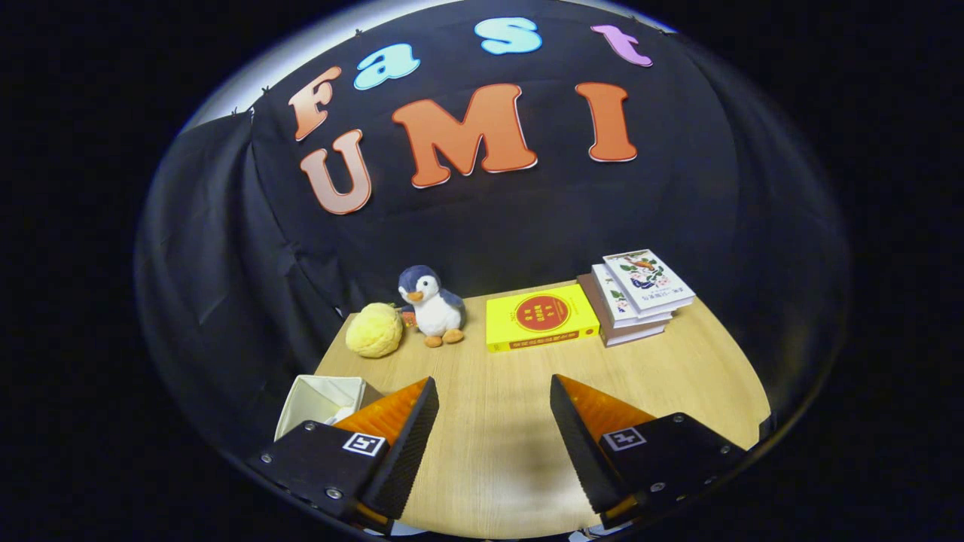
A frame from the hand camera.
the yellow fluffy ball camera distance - 55.9cm
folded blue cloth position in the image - Not found
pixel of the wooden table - (x=497, y=444)
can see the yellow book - Yes
